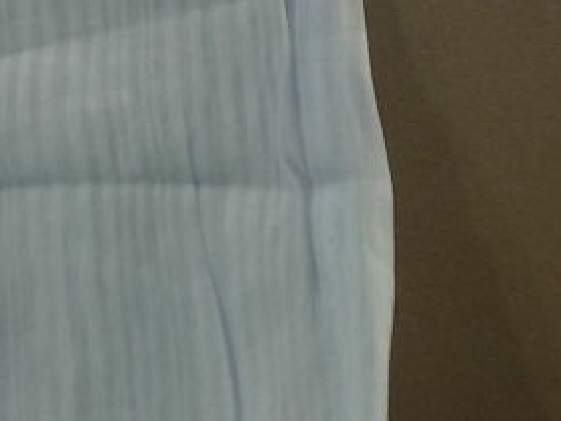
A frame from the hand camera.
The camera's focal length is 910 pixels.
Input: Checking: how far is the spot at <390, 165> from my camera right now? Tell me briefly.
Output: From the lens, the spot at <390, 165> is about 19.1cm away.
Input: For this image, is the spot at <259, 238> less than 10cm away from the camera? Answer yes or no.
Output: no
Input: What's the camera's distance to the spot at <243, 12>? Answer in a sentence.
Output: Judging by eye, the spot at <243, 12> is 19.9cm from the camera.
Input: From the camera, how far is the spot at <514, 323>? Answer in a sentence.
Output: The z-distance from the camera to the spot at <514, 323> is 18.5cm.
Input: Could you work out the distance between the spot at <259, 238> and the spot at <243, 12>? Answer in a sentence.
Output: distance from the spot at <259, 238> to the spot at <243, 12> is roughly 5.0cm
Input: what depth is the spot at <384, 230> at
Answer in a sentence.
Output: Along the camera's viewing axis, the spot at <384, 230> is 18.9cm out.
